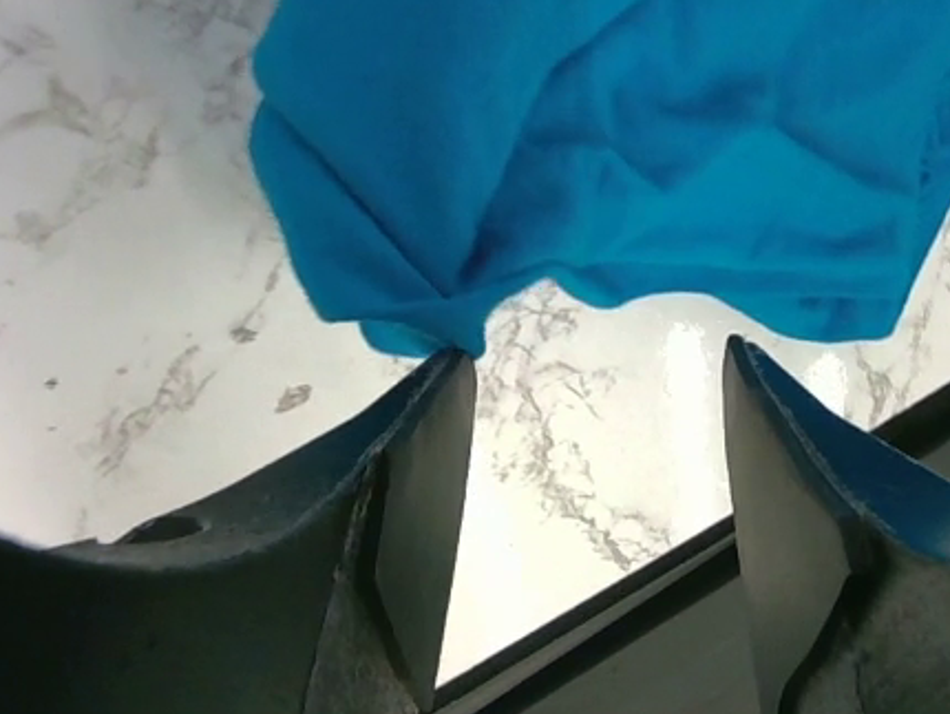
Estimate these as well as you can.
(1) What's the straight-line gap from fingertip to the blue cloth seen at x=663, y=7?
Solution: 10.8 centimeters
